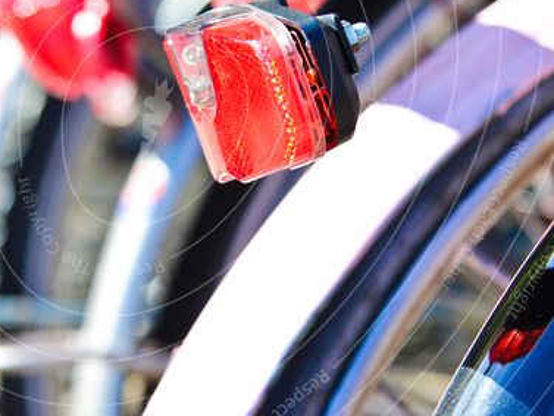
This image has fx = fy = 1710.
Quick check: width of the red taillight lens seen at (252,91) (inches)?
Answer:
It measures about 3in.
